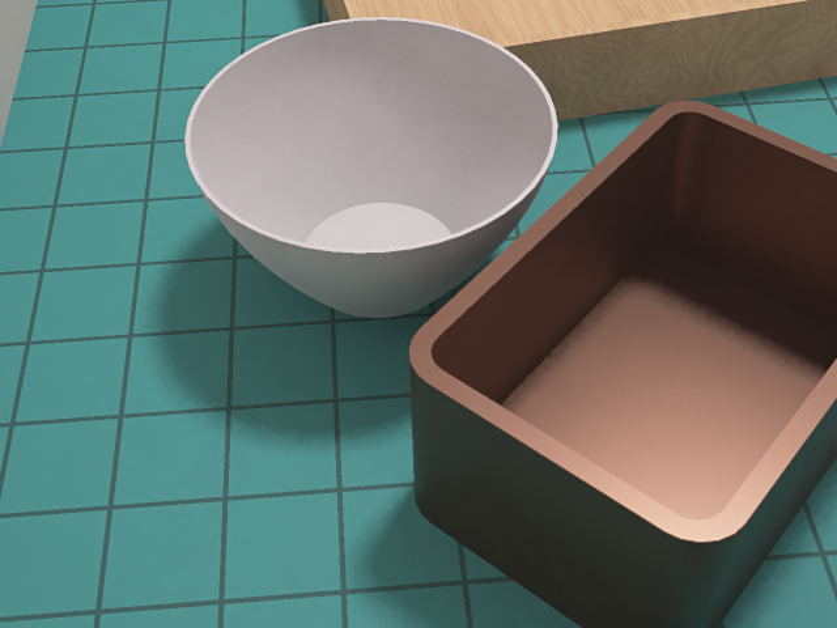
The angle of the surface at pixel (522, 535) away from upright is 0°.
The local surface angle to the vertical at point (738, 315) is 90°.
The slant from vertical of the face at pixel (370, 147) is 32°.
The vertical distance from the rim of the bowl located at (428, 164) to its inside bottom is 5.6 centimeters.
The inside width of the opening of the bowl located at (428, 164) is 10.8 centimeters.
